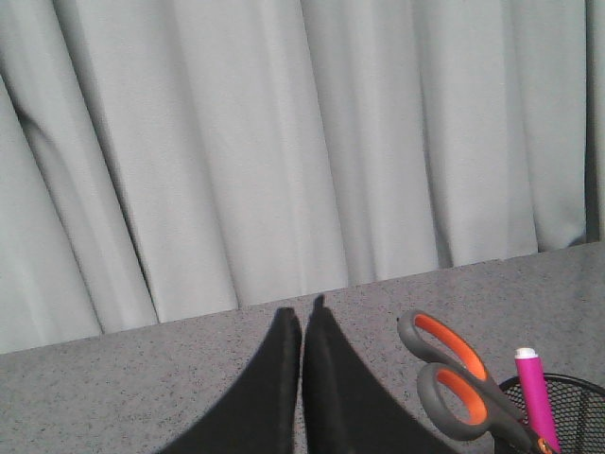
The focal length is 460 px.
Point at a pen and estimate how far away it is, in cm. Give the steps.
Position in the image: (533, 397)
Endpoints: (524, 403), (548, 398)
Apparent size = sqrt((548 - 524)**2 + (403 - 398)**2) = 25 px
True size ~ 1.5 cm
Depth = focal length * true size / apparent size = 460 * 1.5 / 25 = 27.6 cm
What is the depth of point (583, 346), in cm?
48.4
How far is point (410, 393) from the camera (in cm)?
45.2
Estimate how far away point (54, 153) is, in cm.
54.4
